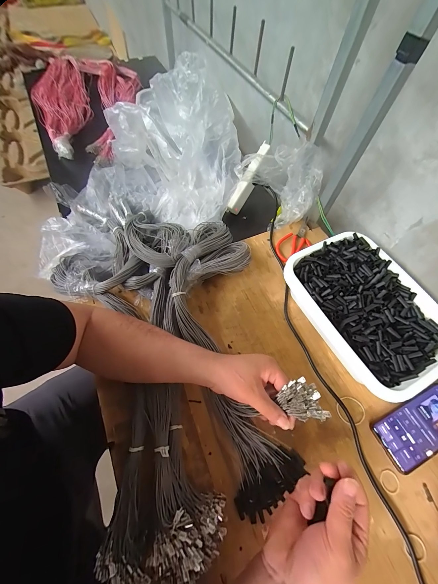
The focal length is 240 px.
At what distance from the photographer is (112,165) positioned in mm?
726

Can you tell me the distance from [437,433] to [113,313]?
1.894 feet

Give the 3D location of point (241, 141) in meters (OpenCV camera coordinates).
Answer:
(0.085, -0.568, 0.895)

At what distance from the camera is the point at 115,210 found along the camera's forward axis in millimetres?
656

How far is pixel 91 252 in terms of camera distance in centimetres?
56.3

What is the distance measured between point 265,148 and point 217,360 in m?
0.569

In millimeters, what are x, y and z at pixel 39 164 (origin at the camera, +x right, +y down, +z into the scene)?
(-1079, -768, 1427)

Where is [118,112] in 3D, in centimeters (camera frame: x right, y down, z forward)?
(-28.8, -51.0, 67.5)

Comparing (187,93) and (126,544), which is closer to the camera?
(126,544)

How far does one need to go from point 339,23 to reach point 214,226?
1.478 ft

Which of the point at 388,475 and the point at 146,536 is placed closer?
the point at 146,536

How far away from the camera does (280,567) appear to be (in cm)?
24.5

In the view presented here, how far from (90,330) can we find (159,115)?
692mm

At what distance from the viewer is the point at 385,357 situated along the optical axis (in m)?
0.395

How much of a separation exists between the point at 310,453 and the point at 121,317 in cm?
38.1

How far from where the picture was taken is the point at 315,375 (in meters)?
0.438

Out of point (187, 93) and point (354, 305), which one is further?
point (187, 93)

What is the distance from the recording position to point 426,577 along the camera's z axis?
0.315m

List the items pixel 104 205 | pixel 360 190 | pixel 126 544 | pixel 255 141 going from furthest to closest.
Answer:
1. pixel 255 141
2. pixel 104 205
3. pixel 360 190
4. pixel 126 544

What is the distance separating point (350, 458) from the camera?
37.8cm

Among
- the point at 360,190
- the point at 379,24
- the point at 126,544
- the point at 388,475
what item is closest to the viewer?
the point at 126,544

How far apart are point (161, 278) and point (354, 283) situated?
14.85 inches

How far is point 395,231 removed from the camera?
0.508m
